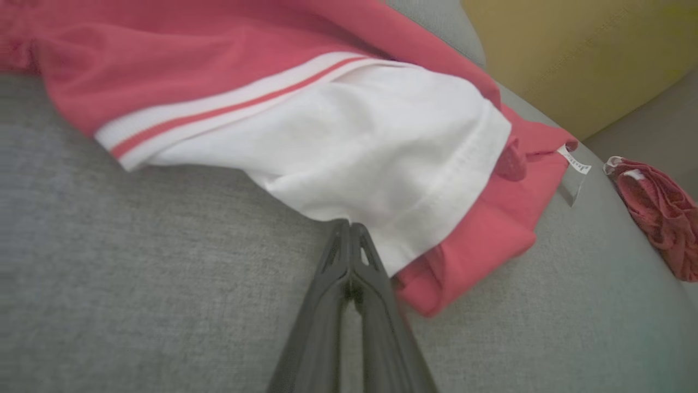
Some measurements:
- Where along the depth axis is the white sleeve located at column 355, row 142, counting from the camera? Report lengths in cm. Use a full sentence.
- The z-distance from the camera to the white sleeve located at column 355, row 142 is 9.1 centimetres.
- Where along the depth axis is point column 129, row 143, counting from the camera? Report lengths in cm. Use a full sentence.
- The z-distance from the camera to point column 129, row 143 is 7.8 centimetres.
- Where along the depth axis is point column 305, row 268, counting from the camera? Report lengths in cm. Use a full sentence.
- The z-distance from the camera to point column 305, row 268 is 10.1 centimetres.
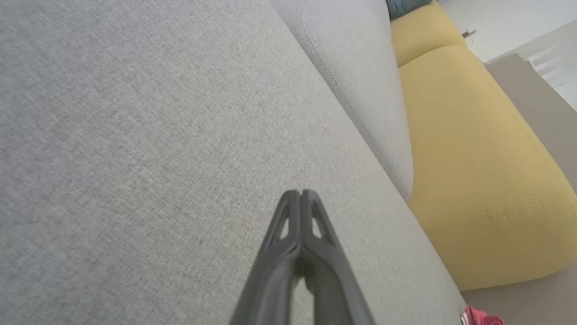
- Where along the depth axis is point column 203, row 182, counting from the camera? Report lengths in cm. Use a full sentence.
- The z-distance from the camera to point column 203, row 182 is 17.9 centimetres.
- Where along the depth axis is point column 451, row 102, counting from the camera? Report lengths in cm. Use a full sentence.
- The z-distance from the camera to point column 451, row 102 is 109.8 centimetres.
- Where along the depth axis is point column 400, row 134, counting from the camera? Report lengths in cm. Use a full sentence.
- The z-distance from the camera to point column 400, row 134 is 79.3 centimetres.
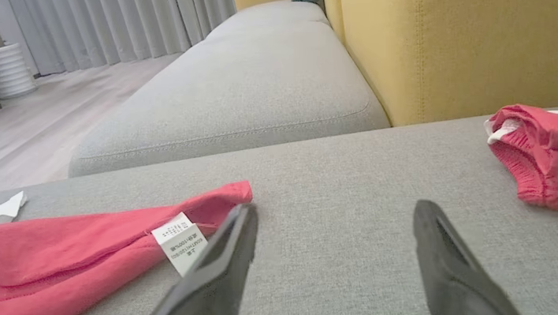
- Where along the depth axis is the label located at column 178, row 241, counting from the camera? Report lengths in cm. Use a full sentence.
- The z-distance from the camera to the label located at column 178, row 241 is 26.0 centimetres.
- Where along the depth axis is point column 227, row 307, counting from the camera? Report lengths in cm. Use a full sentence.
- The z-distance from the camera to point column 227, row 307 is 8.2 centimetres.
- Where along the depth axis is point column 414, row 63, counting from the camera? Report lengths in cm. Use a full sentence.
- The z-distance from the camera to point column 414, row 63 is 55.5 centimetres.
